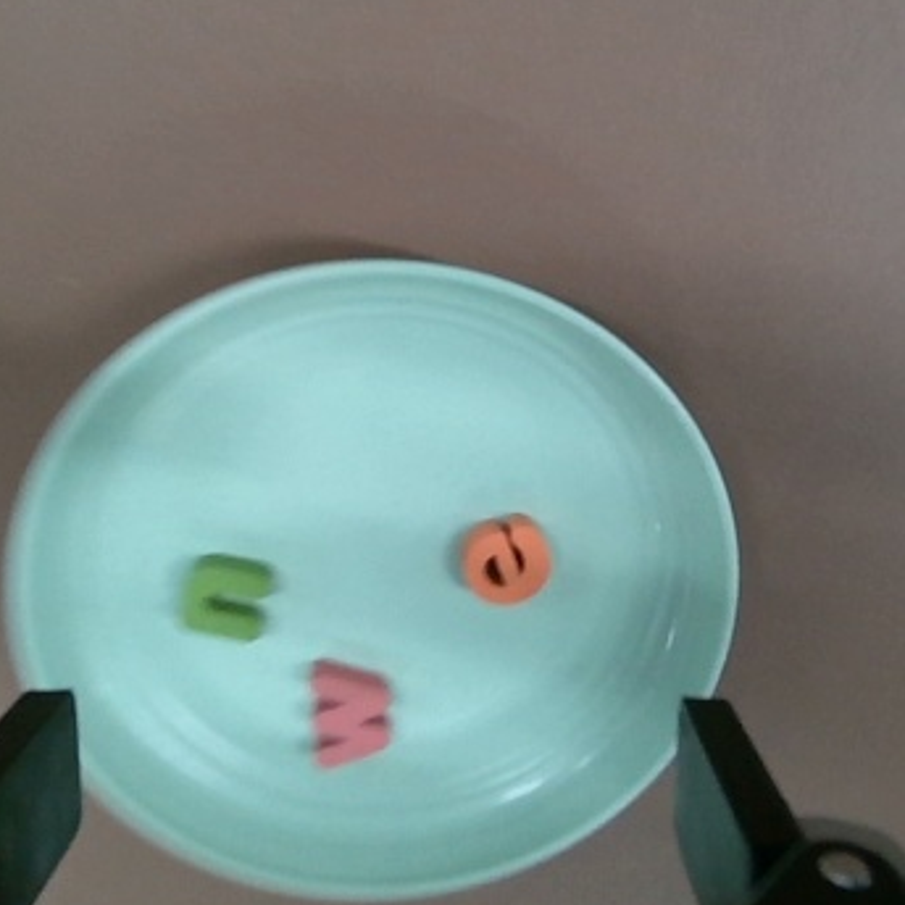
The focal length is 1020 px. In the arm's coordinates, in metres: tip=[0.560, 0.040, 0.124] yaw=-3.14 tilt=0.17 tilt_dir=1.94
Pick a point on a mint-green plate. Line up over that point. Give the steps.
Mint-green plate: at (322, 422)
Going straight down, the gripper lands at: (381, 436)
Gap right in the image ~ -0.016 m
Gap up in the image ~ 0.005 m
Image right, in the arm's axes = (cos(yaw), sin(yaw)) = (cos(-3.14), sin(-3.14)) = (-1.000, -0.002)
Image up, in the arm's axes = (-sin(yaw), cos(yaw)) = (0.002, -1.000)
Move = gap right * image right + gap up * image up = -0.016 * (-1.000, -0.002) + 0.005 * (0.002, -1.000) = (0.016, -0.005) m
Target = tip + move = (0.560, 0.040) + (0.016, -0.005) = (0.576, 0.035) m
Length of the move = sqrt(0.016**2 + (-0.005)**2) = 0.017 m
Lined up before the move (within 0.02 m)? 0.017 < 0.02, so yes
